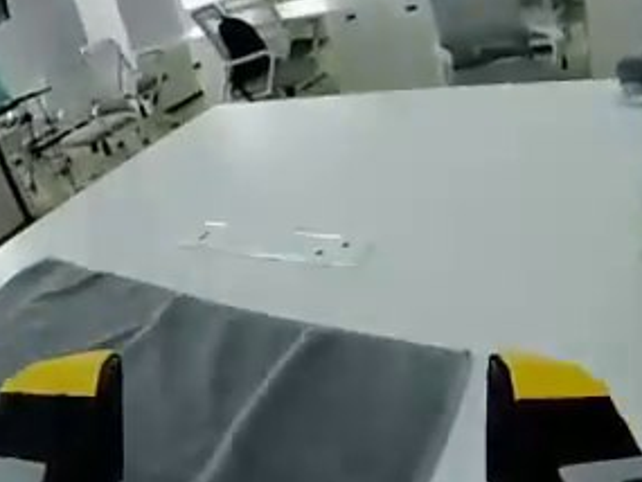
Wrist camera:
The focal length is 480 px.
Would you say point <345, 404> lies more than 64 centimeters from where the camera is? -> No.
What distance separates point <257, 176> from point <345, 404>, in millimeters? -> 526 millimeters.
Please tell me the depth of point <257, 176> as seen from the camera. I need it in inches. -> 32.9 inches.
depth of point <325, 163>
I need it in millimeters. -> 818 millimeters.
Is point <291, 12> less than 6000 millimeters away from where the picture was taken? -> Yes.
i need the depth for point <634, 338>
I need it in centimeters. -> 35.4 centimeters.
